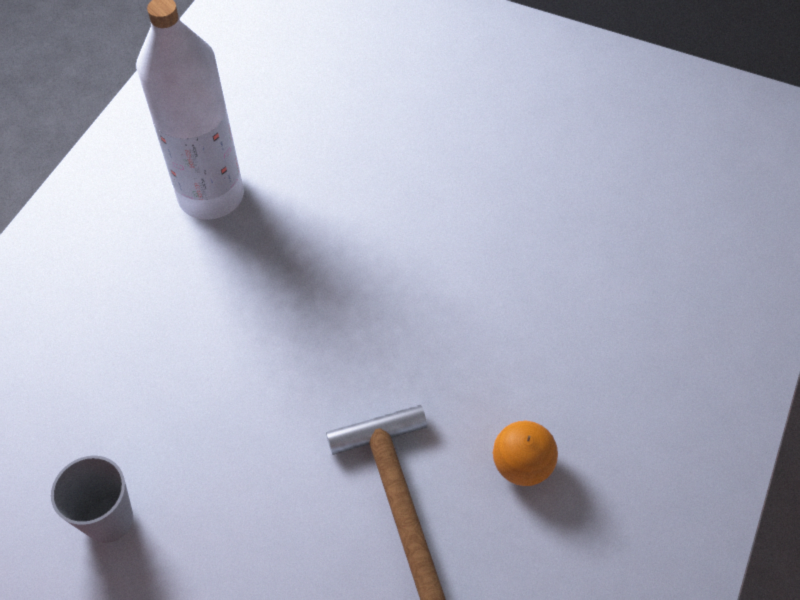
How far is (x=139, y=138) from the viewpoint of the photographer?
1.37 metres

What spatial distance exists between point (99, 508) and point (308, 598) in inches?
9.80

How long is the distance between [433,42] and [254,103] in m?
0.28

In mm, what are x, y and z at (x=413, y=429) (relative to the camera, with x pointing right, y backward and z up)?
(15, -1117, -144)

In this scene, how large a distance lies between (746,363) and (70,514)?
30.41 inches

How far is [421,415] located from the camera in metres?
1.11

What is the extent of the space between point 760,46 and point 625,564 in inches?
29.98

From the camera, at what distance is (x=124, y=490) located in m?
1.01

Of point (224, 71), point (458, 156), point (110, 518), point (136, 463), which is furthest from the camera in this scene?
point (224, 71)

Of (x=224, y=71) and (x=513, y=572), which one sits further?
(x=224, y=71)

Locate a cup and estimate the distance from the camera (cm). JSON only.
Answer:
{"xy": [93, 498], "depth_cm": 107.5}

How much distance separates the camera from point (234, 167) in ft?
4.13

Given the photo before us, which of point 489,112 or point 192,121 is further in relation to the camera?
point 489,112

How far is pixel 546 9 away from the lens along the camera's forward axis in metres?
1.50

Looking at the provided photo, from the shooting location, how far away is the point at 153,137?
4.503 ft

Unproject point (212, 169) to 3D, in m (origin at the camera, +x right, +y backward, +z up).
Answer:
(-0.228, -1.221, 0.159)

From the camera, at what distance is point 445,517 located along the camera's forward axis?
1077mm

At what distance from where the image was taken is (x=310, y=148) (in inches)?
53.54
